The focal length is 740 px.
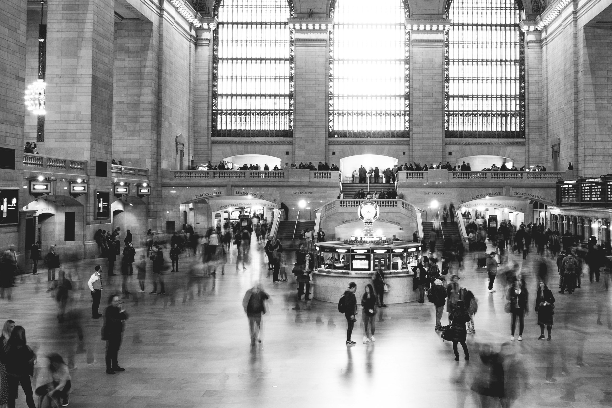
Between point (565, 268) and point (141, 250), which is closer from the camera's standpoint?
point (565, 268)

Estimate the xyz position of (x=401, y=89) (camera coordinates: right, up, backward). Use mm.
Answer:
(6123, 7288, -46225)

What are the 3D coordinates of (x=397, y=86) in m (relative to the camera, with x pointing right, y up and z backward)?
(5.91, 7.47, -46.24)

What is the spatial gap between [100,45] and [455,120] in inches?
938

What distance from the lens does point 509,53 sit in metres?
46.0

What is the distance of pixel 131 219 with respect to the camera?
35.8m

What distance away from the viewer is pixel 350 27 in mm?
46082

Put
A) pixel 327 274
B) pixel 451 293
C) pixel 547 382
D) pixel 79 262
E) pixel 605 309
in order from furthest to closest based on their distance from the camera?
pixel 79 262 > pixel 327 274 > pixel 605 309 > pixel 451 293 > pixel 547 382

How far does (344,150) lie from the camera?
152 ft

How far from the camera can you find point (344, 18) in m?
46.0

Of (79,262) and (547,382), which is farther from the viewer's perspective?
(79,262)

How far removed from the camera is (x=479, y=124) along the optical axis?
1820 inches

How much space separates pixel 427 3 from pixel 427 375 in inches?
1526

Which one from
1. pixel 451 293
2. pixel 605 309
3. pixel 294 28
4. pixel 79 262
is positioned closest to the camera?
pixel 451 293

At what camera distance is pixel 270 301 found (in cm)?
1729

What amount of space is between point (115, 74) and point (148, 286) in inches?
820

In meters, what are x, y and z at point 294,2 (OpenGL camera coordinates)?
(-0.62, 12.61, -45.90)

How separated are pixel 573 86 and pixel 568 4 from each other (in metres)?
4.30

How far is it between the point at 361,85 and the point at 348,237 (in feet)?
67.9

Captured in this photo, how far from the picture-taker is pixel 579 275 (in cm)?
1856

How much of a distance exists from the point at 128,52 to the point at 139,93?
2.12 metres

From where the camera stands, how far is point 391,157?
4646 cm

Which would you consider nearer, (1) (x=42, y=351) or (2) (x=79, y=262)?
(1) (x=42, y=351)
